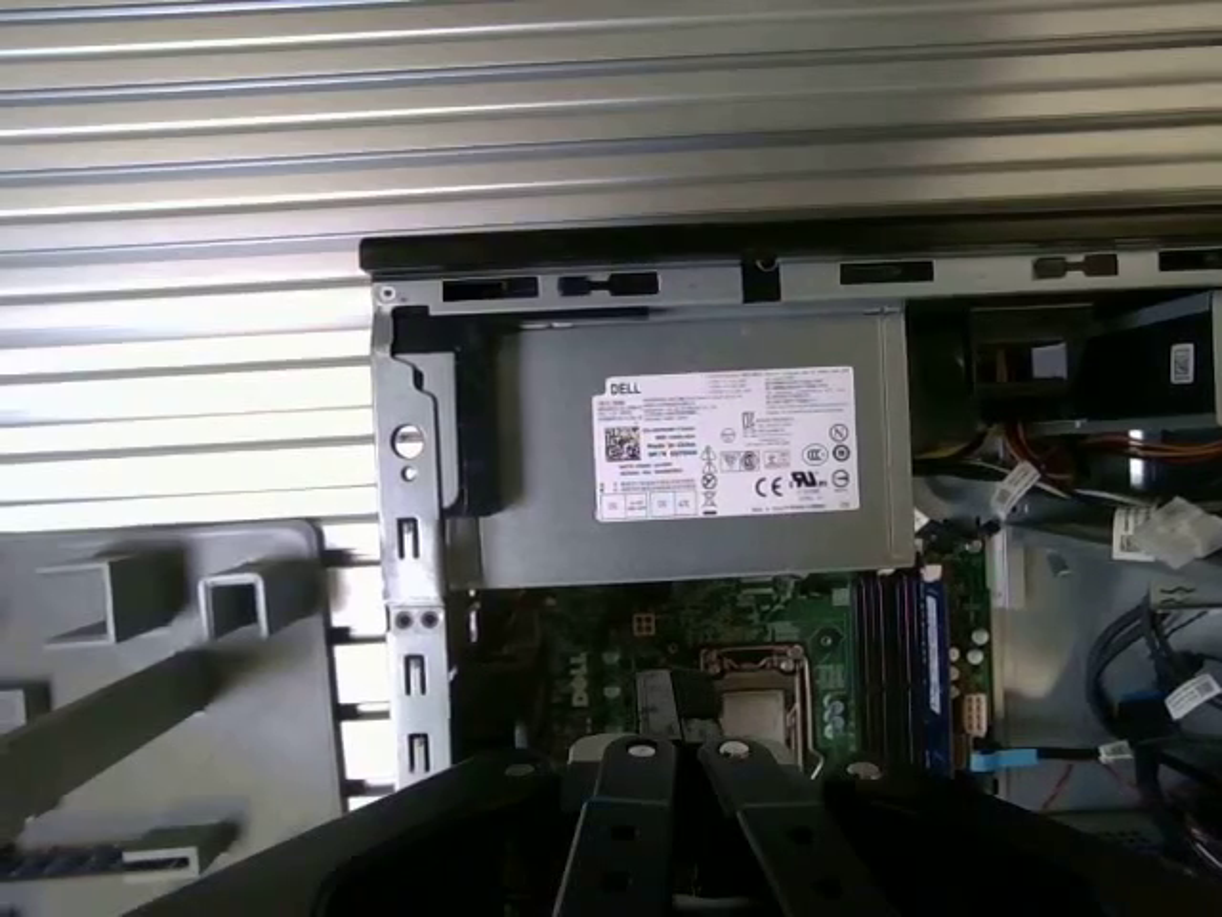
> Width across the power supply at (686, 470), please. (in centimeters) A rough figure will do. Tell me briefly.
The power supply at (686, 470) has a width of 8 cm.
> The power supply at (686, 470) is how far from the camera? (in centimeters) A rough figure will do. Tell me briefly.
The camera is separated from the power supply at (686, 470) by 22 cm.
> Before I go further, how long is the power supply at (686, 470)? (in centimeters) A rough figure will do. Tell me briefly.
The estimated length of the power supply at (686, 470) is 12 cm.
